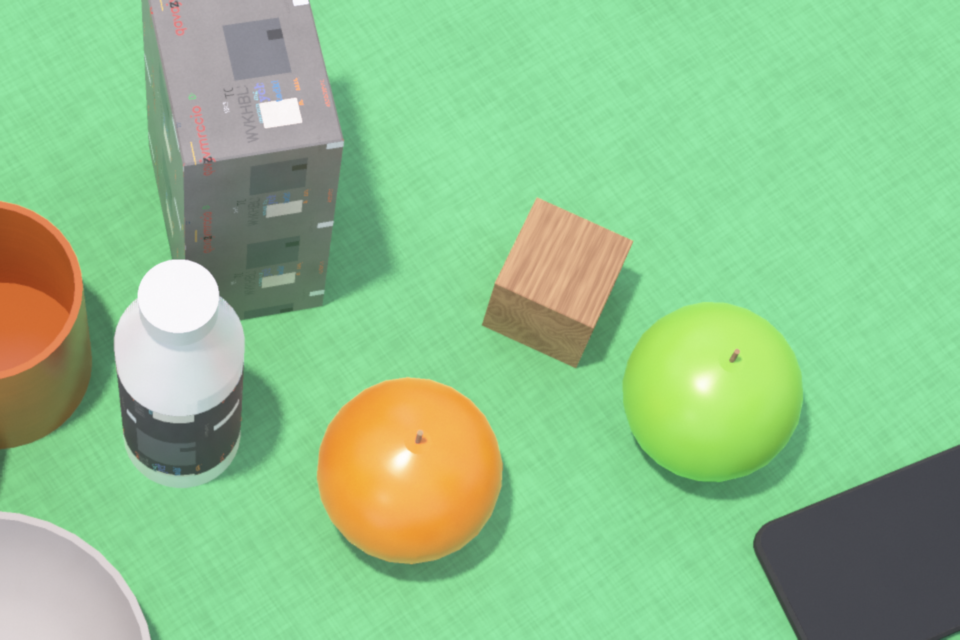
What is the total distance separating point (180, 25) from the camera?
0.81 meters

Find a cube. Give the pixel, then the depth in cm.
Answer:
(556,282), 90.6 cm

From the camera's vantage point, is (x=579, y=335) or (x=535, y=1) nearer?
(x=579, y=335)

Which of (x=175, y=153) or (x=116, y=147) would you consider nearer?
(x=175, y=153)

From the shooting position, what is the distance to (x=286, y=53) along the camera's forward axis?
806 mm

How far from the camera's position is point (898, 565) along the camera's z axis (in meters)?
0.92

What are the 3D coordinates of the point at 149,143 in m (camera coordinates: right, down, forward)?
(-0.153, -0.082, 0.952)

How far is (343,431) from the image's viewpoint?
85.3 centimetres

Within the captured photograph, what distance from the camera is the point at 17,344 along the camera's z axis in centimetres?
91.0

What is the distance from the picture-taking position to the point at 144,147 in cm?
96.1

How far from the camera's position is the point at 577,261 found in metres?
0.91

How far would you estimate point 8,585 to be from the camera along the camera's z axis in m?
0.86

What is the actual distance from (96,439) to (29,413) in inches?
1.69

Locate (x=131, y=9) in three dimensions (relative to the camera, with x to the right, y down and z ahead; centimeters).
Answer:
(-16.8, -14.9, 98.9)

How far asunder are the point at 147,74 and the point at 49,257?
89 mm

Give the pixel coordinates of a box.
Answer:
[244,146]

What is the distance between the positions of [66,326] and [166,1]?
138mm

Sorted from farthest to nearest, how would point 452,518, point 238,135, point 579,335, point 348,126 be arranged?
point 348,126, point 579,335, point 452,518, point 238,135
